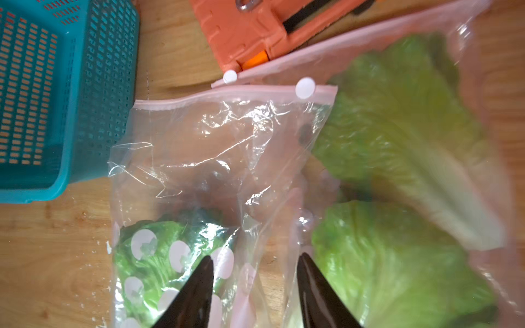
The side of the gripper that the pink zip strip located at (227, 96) is on is the left.
Measured along the approach axis, the fingertips are short of the pink zip strip located at (227, 96) by 0.152 metres.
Seen from the hand camera, aiming at the pink zip strip located at (227, 96) calls for a shift up.
